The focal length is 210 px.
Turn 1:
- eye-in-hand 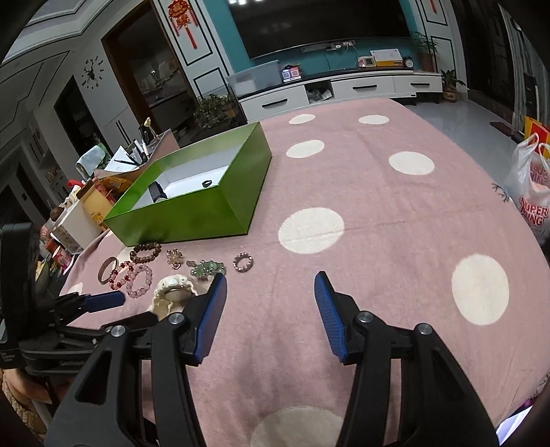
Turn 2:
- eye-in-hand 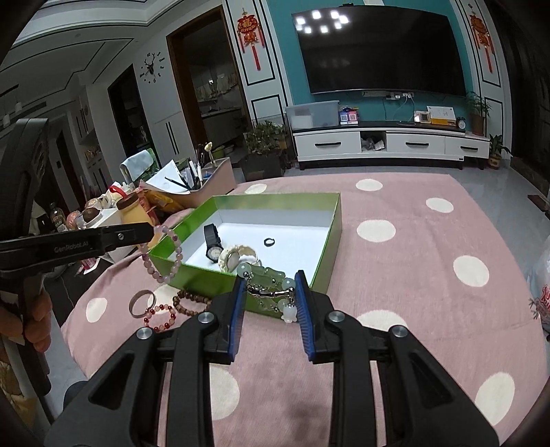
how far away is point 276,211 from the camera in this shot 16.2 inches
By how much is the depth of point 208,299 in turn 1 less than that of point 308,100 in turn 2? 69.7 inches
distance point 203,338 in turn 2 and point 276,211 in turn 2 13.8 inches
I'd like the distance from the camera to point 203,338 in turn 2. 2.8 inches
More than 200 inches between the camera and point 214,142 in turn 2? no
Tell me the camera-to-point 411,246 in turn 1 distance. 6.6 inches
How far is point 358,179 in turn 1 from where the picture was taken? 10.3 inches
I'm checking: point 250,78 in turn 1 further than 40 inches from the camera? yes
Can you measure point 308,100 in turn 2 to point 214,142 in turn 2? 73.5 inches
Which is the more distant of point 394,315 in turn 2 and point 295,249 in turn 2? point 295,249 in turn 2
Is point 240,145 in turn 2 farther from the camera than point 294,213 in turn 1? yes
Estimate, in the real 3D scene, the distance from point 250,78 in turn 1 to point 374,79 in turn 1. 43.7 inches
